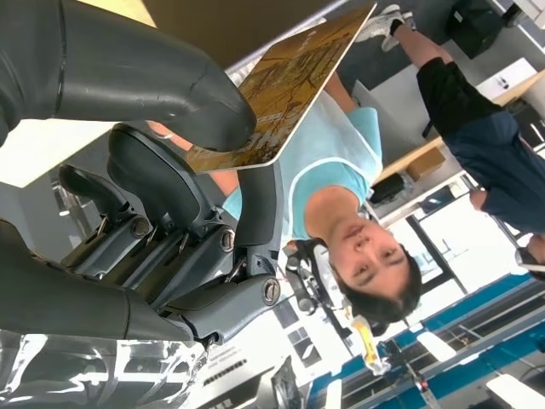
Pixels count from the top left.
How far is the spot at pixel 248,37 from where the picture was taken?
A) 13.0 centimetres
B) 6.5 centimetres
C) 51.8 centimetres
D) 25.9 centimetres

D

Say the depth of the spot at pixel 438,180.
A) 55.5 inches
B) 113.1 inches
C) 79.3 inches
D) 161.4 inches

B

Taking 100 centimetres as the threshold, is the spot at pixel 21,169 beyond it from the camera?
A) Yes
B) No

B

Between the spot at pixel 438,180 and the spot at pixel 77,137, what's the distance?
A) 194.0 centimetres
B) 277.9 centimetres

B

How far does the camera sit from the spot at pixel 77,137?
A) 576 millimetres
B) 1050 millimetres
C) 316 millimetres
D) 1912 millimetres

A

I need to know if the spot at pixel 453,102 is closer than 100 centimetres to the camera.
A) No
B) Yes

A

